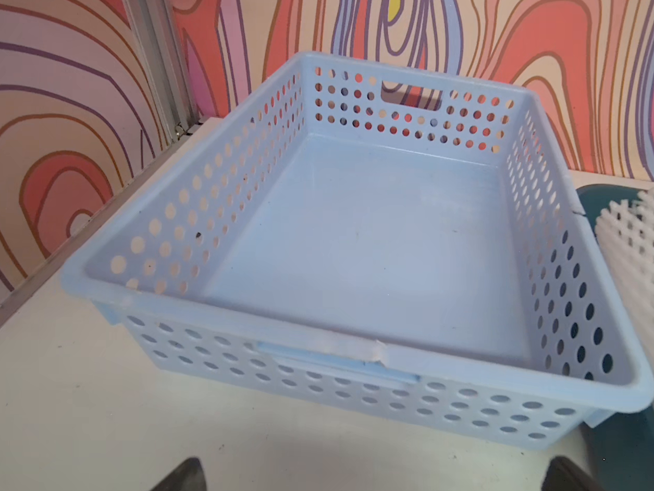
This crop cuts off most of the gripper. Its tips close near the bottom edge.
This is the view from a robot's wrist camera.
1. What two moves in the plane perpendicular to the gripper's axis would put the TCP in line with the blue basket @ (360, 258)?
left: 1.2 cm, then down: 2.7 cm
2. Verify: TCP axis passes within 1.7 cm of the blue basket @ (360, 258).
no
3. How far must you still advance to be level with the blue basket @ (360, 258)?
20.3 cm
